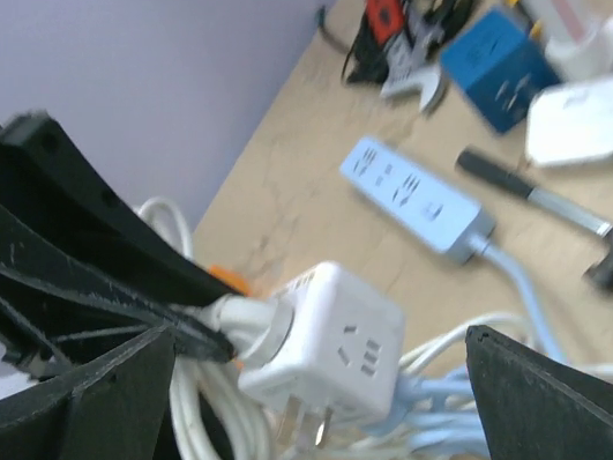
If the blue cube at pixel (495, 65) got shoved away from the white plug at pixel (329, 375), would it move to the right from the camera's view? yes
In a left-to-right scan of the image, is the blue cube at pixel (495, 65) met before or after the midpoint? after
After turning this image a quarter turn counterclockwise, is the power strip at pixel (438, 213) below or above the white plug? above
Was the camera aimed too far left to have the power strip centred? yes
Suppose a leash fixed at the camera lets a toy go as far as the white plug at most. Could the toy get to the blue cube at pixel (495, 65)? no
